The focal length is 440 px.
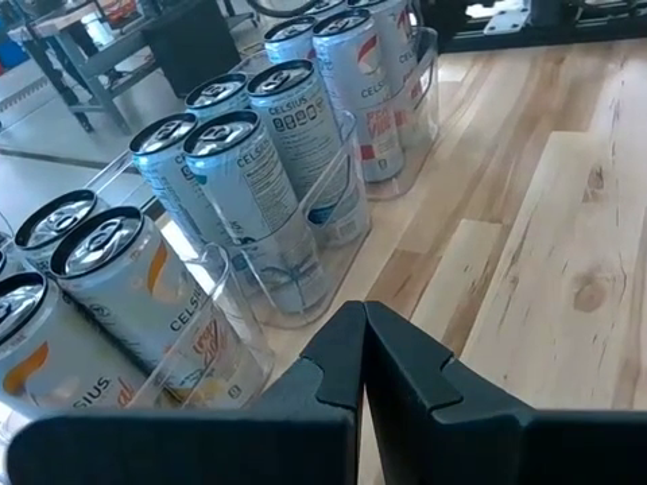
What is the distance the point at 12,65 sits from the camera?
397.3 centimetres

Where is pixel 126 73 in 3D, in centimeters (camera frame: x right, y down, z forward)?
(-157.9, -135.3, 349.3)

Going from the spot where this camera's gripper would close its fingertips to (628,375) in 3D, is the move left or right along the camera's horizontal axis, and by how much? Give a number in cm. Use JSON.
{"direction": "right", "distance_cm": 16.8}

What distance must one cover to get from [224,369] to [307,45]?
0.28m

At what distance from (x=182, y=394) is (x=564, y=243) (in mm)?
298

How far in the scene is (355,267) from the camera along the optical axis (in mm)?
385

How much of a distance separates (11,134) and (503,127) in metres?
4.90

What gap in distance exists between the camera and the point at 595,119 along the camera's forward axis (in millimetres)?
429

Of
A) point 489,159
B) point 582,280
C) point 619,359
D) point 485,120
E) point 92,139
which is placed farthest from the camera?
point 92,139

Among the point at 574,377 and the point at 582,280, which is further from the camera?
the point at 582,280

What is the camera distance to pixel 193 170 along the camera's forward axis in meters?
0.28

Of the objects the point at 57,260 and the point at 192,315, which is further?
the point at 192,315

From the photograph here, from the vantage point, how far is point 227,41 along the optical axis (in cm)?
361.6

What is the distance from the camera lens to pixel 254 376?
31.8 cm

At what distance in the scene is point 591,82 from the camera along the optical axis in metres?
0.48

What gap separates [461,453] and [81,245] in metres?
0.24

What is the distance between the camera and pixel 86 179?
300.9 centimetres

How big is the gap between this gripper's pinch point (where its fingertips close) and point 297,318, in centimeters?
25.8

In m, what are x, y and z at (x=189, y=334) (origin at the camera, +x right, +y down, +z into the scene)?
(-0.080, 0.055, 0.261)

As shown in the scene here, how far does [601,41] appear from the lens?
534mm

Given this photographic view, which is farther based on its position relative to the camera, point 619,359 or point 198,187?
point 198,187

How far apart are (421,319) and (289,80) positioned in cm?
20.2

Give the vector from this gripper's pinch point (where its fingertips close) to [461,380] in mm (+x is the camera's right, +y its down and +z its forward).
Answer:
(10, 1, -44)

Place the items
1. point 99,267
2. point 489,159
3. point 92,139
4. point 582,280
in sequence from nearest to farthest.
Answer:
point 99,267 < point 582,280 < point 489,159 < point 92,139

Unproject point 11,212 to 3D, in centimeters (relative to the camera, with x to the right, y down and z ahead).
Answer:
(-210.6, -20.4, 293.9)

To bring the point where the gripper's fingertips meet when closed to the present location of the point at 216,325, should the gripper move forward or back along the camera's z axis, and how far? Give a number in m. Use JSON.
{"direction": "forward", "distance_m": 0.170}

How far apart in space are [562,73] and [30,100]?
18.062 ft
